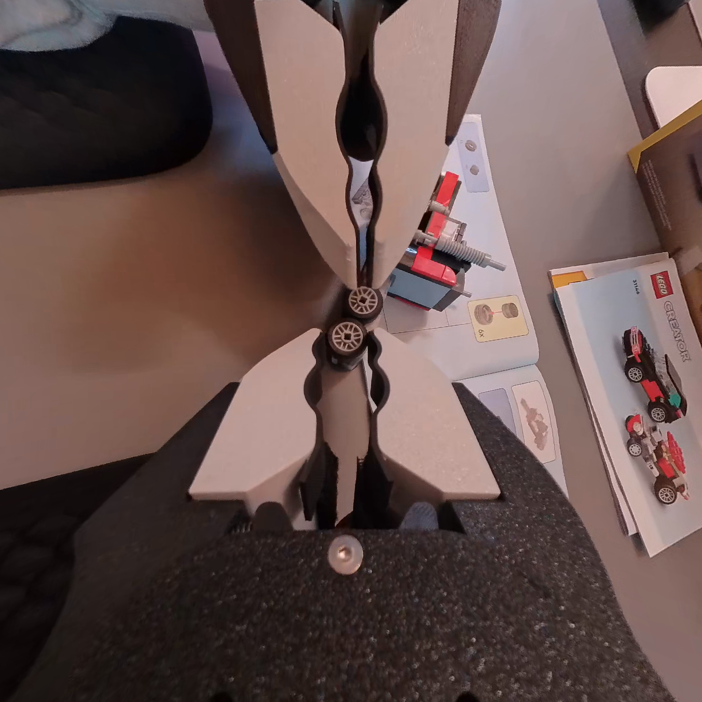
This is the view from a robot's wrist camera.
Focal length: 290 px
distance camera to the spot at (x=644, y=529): 20.7cm.
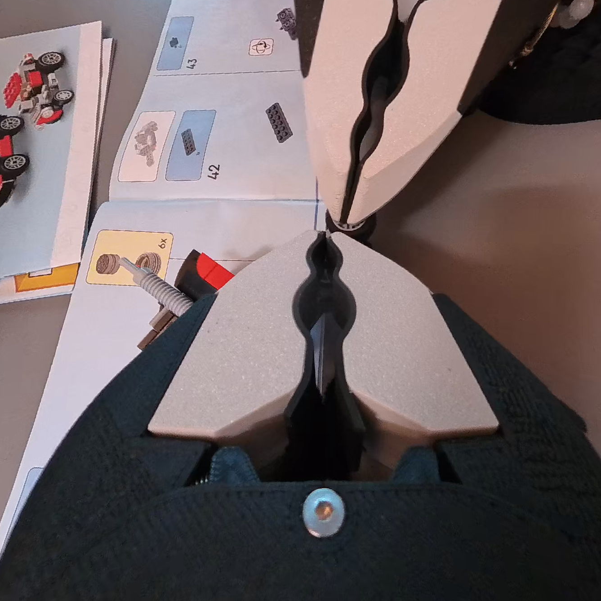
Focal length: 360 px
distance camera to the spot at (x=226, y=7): 25.4cm.
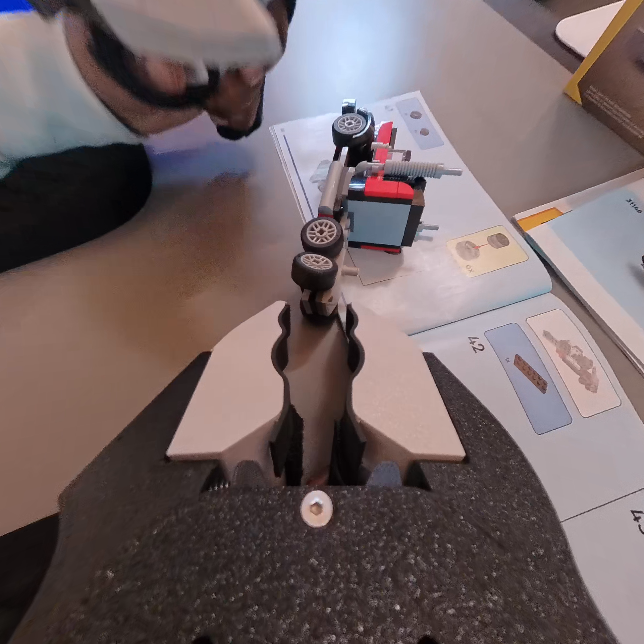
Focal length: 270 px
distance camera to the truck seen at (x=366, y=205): 14.2cm.
